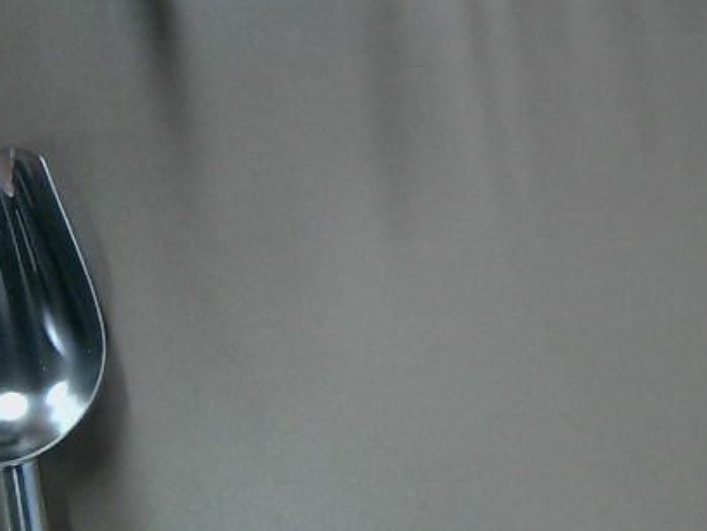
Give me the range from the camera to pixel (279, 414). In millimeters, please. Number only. 398
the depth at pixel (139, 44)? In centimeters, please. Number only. 39.2
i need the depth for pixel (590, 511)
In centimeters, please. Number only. 41.9
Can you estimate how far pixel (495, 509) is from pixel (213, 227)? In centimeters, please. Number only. 20.3
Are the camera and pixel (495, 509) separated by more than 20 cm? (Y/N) Y
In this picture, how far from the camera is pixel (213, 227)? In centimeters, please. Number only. 39.5
